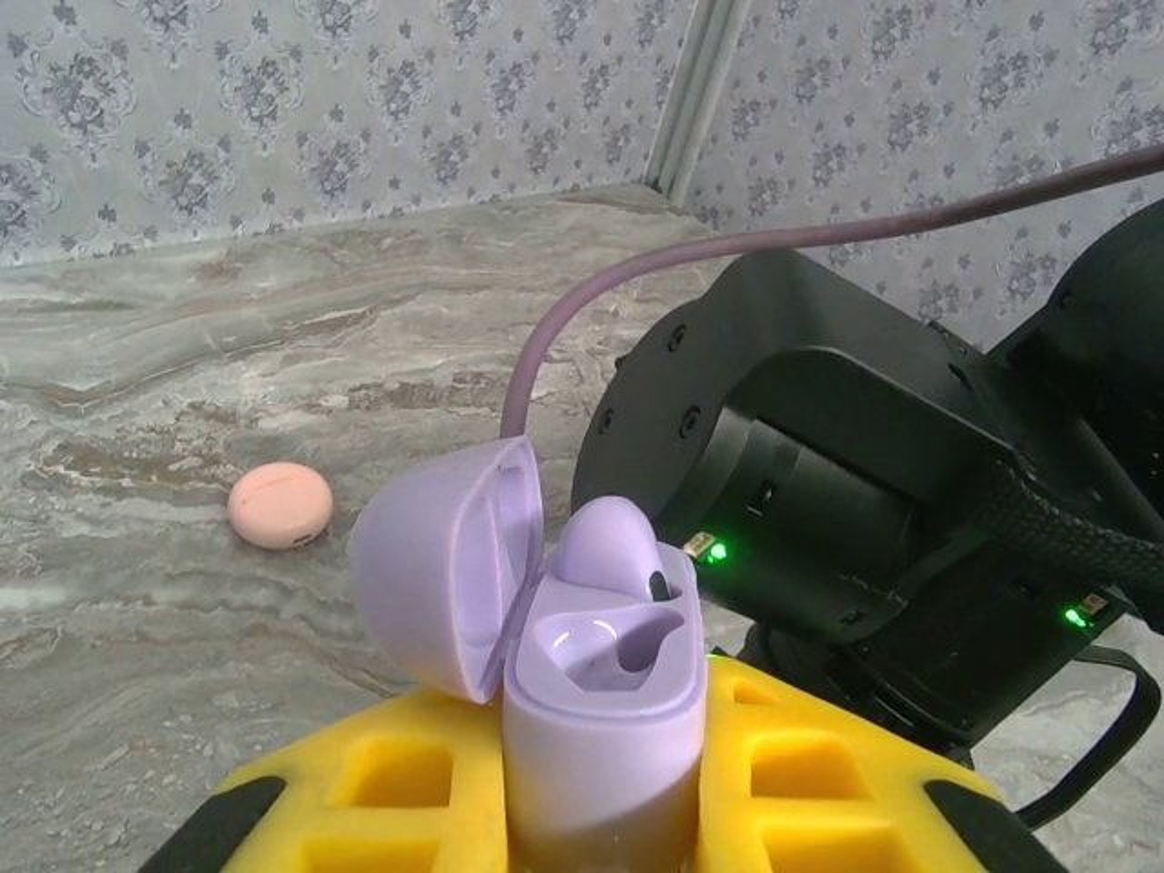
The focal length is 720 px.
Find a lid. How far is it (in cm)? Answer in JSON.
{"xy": [450, 541], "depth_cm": 6.1}
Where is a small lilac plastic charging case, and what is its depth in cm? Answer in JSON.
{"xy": [592, 628], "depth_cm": 6.9}
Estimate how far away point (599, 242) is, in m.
0.690
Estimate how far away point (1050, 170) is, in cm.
60.2
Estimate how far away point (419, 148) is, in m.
0.641
